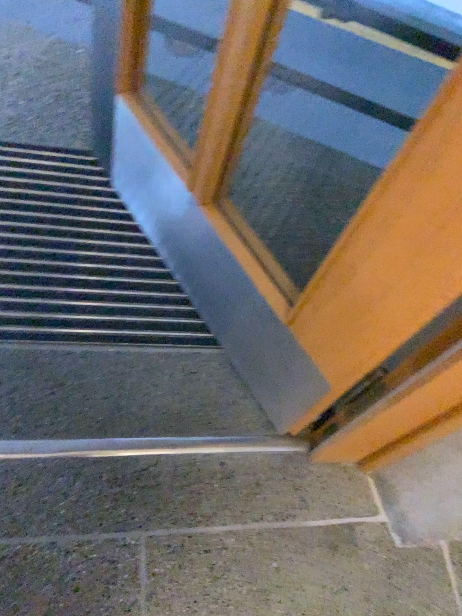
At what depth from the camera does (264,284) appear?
3.35 feet

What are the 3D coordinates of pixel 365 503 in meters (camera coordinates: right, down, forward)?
(0.31, 0.46, 1.18)

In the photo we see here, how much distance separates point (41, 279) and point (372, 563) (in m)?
1.02

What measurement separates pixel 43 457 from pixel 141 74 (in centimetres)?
91

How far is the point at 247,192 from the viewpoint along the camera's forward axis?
63.8 inches

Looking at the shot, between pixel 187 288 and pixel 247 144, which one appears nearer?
pixel 187 288

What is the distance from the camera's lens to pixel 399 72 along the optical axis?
3.69 meters

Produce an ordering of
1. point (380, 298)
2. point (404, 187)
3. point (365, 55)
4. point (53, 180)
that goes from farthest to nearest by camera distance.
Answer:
point (365, 55) → point (53, 180) → point (380, 298) → point (404, 187)

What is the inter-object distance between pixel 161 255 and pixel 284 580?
812 mm

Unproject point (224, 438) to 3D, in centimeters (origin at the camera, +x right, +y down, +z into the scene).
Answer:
(-1, 32, 119)

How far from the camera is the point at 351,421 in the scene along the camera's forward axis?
1.03m

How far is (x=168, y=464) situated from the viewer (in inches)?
44.6

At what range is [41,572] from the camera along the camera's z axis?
0.98 metres

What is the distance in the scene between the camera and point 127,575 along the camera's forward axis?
1002 mm

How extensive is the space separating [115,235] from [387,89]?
282 centimetres

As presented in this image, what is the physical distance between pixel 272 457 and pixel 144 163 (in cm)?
77

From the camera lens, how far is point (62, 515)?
40.8 inches

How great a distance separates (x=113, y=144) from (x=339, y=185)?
0.76 meters

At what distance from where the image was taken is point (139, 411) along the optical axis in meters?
1.18

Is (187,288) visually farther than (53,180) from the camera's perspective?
No

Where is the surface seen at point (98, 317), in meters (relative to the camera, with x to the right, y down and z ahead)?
(-0.32, 0.04, 1.27)

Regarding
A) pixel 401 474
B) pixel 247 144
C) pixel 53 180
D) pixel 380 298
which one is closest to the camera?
pixel 380 298

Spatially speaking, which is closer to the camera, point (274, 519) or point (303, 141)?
point (274, 519)
